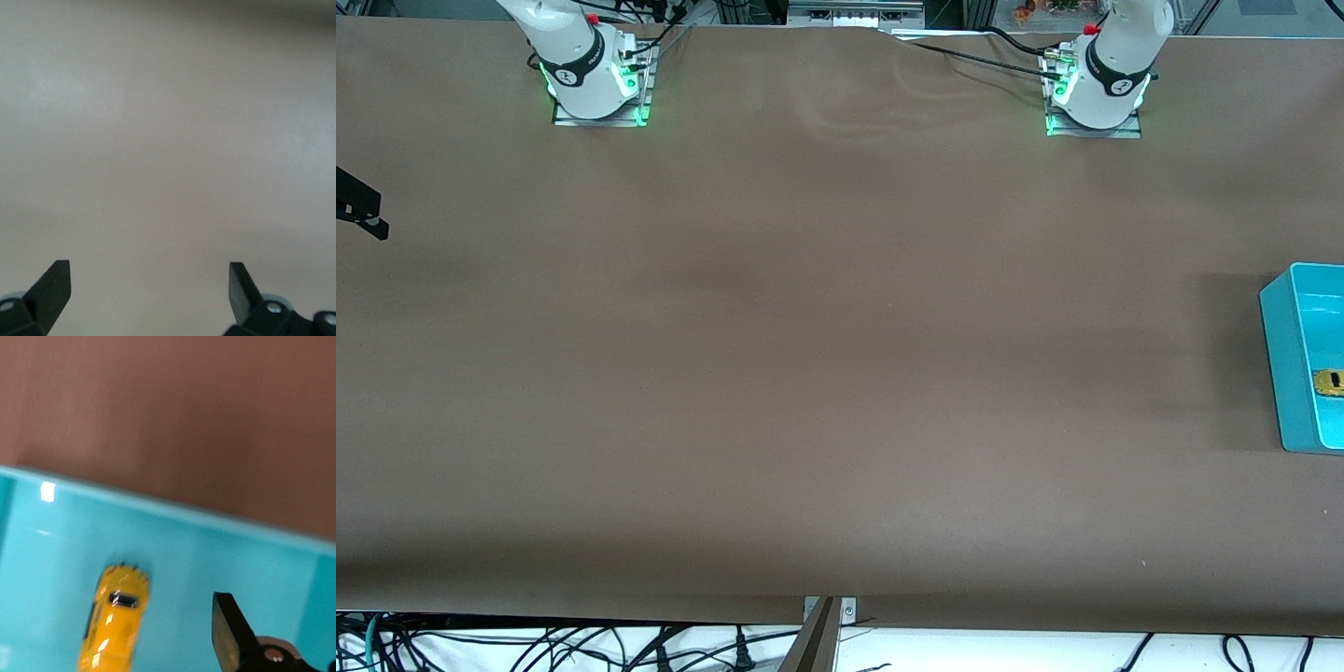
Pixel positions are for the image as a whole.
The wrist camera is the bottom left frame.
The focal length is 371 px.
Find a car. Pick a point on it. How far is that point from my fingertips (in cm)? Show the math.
Where the fingertips would meet: pixel (103, 600), depth ~ 16.4 cm
Car: pixel (116, 633), depth ~ 30.5 cm
Forward = object depth - fingertip depth = 30.5 - 16.4 = 14.1 cm
Right of the fingertips ~ 0.1 cm
Down from the fingertips ~ 8.1 cm
Total distance = sqrt(forward**2 + right**2 + down**2) = sqrt(14.1**2 + 0.1**2 + 8.1**2) = 16.3 cm
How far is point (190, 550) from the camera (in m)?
0.347
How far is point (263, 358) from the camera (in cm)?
33.8
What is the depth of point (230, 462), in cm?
34.3
